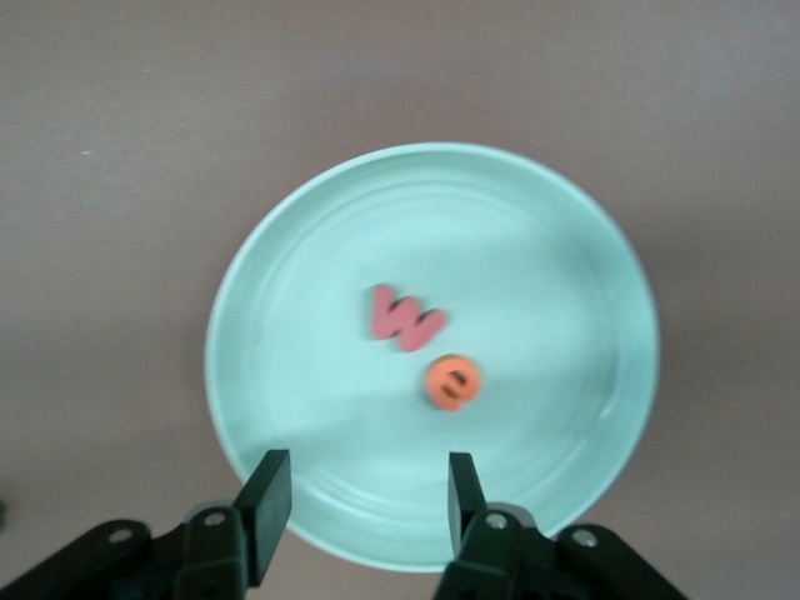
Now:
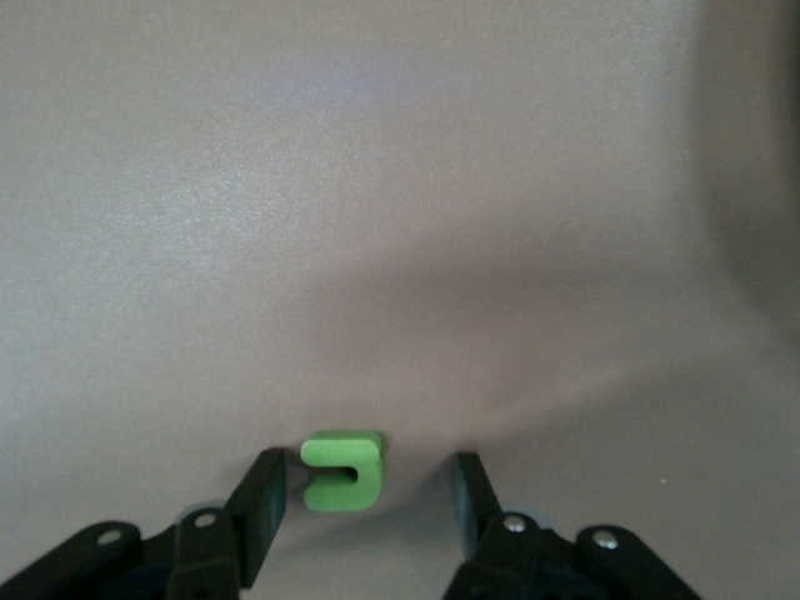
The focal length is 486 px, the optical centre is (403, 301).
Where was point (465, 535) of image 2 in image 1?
on the gripper
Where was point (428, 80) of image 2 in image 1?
[40, 308]
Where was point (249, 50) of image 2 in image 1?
out of view
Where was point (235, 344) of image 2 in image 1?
out of view
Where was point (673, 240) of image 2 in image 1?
[182, 424]
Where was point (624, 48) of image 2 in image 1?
[159, 314]
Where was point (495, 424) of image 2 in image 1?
[72, 506]
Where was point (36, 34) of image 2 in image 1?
out of view
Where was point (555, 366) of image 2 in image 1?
[110, 480]
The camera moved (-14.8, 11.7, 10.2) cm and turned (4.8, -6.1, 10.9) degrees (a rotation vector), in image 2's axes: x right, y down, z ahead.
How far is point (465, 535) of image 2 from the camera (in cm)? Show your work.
Same point in image 1: it moves with the camera, so can't triangulate
Depth ≈ 13.3 cm
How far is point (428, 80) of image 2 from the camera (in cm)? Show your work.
Same point in image 1: (40, 308)
Lens distortion: small
Corrected for the turn = (40, 308) rotated by (-4.8, 6.1, -10.9) degrees = (123, 407)
Disparity in y = 407 - 80 = 327 px
Pixels from centre = 407 - 301 = 106 px
Depth = (focal length × move down - pixels from centre × move ahead) / disparity = (486 × 11.7 - 106 × 10.2) / 327 = (5686.2 - 1081.2) / 327 = 4605 / 327 = 14.1 cm
